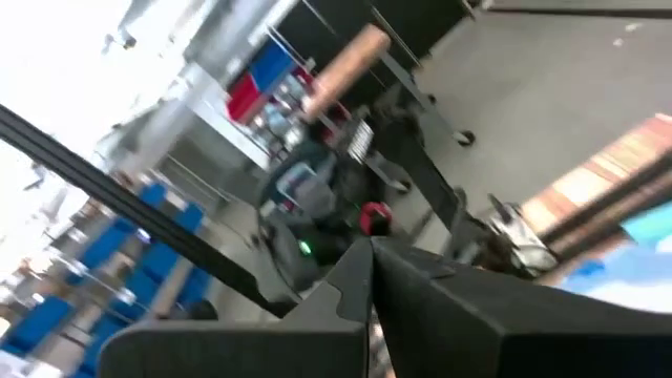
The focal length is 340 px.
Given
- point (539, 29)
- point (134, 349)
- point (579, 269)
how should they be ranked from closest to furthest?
point (134, 349) < point (579, 269) < point (539, 29)

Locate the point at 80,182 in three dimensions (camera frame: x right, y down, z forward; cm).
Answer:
(-40.7, -1.4, 53.3)

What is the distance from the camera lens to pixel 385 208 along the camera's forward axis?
2464 mm

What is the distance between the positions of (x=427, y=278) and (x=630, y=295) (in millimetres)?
619

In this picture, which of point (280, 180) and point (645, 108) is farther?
point (280, 180)

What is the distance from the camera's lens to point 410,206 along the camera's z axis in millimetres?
2441

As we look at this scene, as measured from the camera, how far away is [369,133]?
493mm

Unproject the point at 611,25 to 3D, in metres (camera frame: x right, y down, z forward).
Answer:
(1.740, -1.049, 2.138)

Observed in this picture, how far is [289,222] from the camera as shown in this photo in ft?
1.072

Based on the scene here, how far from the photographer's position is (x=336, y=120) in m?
2.573

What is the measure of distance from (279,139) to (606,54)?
2.166 meters

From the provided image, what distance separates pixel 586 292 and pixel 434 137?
2.523 meters

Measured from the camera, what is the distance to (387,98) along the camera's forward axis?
349.9 cm

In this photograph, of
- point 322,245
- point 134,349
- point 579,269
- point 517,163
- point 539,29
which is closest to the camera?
point 134,349

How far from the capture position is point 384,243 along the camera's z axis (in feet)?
0.322

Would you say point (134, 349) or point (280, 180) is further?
point (280, 180)

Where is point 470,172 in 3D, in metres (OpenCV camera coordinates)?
(0.904, -0.124, 2.296)

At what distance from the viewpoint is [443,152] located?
270.5cm

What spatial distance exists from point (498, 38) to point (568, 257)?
3327 millimetres

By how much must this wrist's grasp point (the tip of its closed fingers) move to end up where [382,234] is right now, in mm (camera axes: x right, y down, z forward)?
(314, 293, 2323)

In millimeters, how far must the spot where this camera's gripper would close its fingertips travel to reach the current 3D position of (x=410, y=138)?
477

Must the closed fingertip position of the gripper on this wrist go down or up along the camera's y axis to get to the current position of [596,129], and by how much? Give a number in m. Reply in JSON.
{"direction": "up", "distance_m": 0.333}

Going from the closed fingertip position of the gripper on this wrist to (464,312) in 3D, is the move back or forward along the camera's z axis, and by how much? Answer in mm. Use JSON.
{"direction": "back", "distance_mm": 56}

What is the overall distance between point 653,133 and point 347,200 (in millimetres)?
656

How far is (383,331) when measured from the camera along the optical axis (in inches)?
3.56

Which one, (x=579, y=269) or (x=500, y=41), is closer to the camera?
(x=579, y=269)

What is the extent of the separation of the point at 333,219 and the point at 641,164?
2.037ft
